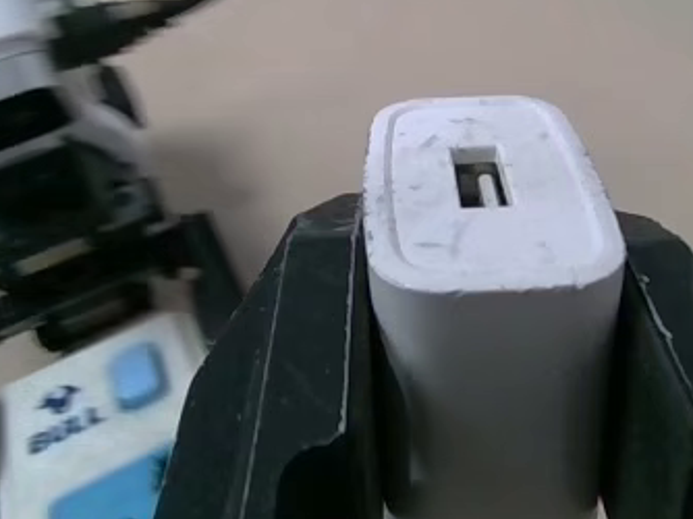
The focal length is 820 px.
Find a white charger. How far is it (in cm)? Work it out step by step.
Pixel: (492, 235)
Edge pixels: (391, 356), (606, 356)
Size in the image = 606 - 391 = 215 px
True size ≈ 1.8 cm
Depth = focal length * true size / size in the image = 820 * 1.8 / 215 = 6.9 cm
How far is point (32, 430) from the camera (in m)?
0.207
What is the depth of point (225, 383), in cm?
6.2
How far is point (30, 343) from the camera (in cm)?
27.1
